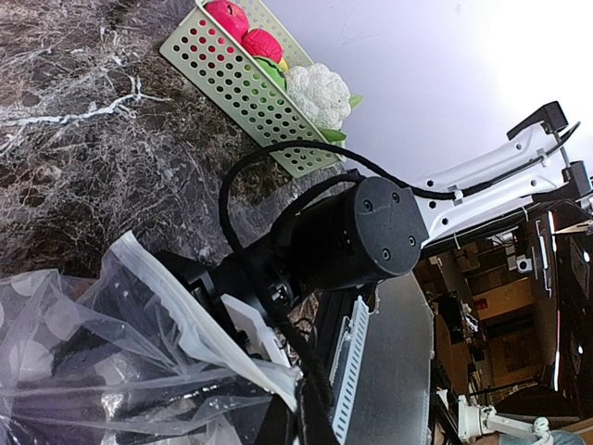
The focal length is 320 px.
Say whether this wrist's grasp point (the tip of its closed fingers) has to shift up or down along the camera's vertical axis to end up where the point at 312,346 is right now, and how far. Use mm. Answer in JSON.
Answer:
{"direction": "down", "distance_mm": 93}

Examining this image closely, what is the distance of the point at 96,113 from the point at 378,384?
52.9 cm

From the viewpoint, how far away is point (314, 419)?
6.8 cm

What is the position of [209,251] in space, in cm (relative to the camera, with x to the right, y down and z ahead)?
(-7.3, 2.6, 29.0)

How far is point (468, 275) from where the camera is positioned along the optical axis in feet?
14.737

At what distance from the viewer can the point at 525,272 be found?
2.509 ft

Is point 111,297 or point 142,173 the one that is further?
point 142,173

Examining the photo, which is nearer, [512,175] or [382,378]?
[512,175]

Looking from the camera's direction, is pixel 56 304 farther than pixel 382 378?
No

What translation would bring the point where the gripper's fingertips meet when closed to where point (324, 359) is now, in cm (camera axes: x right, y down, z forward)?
(4.3, 11.5, 28.0)

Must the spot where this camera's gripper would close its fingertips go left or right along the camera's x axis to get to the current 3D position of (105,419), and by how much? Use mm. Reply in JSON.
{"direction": "left", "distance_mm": 110}

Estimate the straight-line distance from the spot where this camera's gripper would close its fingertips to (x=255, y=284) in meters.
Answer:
0.098

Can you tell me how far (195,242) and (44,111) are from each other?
176 mm

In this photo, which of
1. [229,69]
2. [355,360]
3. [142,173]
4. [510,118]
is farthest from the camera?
[510,118]

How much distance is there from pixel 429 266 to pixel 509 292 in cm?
243.3

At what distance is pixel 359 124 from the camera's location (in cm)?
70.1

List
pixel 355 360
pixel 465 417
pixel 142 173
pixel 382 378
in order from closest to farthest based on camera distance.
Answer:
1. pixel 142 173
2. pixel 355 360
3. pixel 382 378
4. pixel 465 417

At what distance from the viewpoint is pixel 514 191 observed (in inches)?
8.92

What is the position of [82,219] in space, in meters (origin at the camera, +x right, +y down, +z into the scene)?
(-0.148, -0.003, 0.196)

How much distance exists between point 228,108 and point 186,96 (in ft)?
0.196

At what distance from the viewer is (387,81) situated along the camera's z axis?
625 mm

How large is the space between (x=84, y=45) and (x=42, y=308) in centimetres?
24.4

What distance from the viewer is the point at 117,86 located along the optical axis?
0.837ft

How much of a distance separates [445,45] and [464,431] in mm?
1058

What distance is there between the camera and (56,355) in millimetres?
143

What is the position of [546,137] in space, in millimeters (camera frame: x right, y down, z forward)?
(235, -78, 216)

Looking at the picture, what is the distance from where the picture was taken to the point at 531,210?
2.071ft
